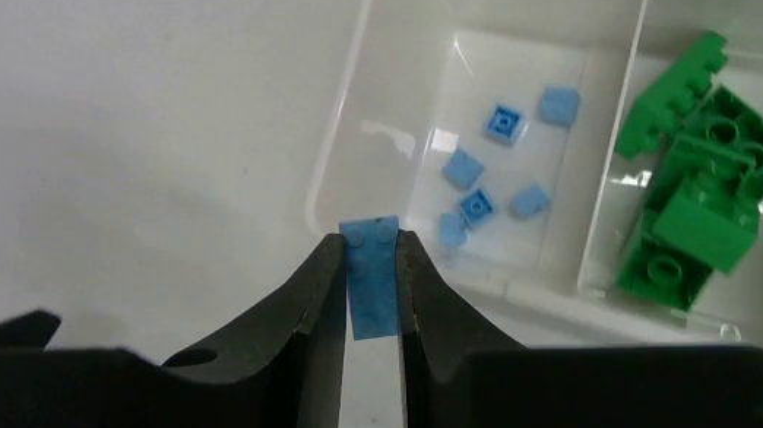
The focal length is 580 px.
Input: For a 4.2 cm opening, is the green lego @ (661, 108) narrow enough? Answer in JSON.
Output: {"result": true}
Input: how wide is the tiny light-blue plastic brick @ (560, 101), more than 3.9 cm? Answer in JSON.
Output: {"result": false}
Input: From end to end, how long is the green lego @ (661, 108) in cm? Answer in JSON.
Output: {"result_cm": 7.0}
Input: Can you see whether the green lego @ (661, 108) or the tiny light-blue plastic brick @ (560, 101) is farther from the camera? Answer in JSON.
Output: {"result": "tiny light-blue plastic brick"}
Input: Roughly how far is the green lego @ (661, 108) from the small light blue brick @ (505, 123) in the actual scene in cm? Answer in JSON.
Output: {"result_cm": 8.8}
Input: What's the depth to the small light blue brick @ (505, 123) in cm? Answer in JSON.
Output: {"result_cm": 30.2}
